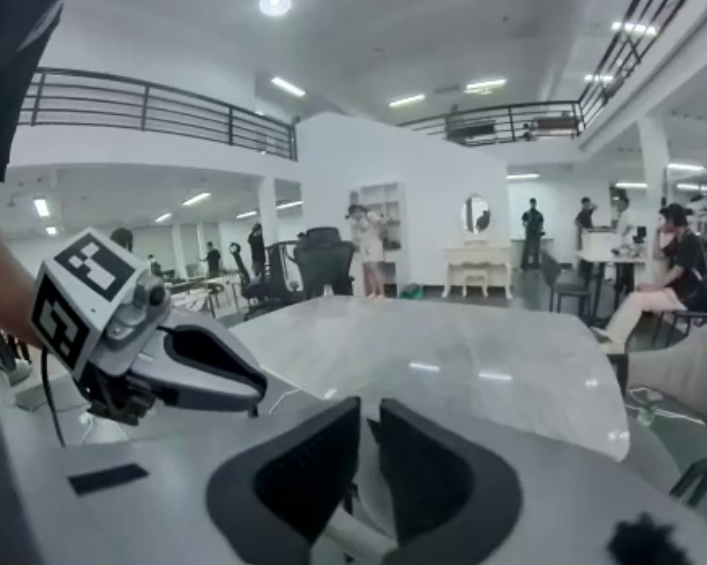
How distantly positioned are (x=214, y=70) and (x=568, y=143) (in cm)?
718.4

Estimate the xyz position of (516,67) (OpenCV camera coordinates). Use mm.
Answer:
(4069, -5490, 4144)

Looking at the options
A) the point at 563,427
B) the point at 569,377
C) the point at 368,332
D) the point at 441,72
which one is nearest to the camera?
the point at 563,427

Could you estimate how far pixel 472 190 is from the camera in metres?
3.382

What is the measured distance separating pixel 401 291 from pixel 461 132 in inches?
156.18

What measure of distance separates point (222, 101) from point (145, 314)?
17.268 feet

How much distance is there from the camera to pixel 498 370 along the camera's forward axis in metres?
0.507

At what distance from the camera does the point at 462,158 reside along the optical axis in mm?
3324

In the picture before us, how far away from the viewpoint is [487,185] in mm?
3275

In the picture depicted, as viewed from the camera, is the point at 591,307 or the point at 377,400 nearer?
the point at 377,400

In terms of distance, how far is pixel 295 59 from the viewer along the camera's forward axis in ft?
14.158

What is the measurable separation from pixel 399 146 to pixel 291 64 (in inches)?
143.96

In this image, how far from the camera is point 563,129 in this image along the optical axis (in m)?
3.567

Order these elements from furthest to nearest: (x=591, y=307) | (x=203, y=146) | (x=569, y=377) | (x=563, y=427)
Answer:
(x=203, y=146) > (x=591, y=307) > (x=569, y=377) > (x=563, y=427)

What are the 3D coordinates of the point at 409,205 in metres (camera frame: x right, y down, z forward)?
(0.926, -1.287, 3.874)

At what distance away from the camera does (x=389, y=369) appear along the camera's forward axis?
1.932 feet

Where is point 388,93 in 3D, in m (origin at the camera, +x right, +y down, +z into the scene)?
(0.929, -5.396, 5.829)

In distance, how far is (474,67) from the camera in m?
4.516

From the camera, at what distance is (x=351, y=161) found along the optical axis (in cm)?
415.3

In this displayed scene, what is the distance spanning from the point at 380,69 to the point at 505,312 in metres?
6.791

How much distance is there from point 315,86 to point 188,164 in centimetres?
421.0

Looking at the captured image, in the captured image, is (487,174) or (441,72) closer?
(487,174)

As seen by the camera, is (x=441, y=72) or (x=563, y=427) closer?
(x=563, y=427)
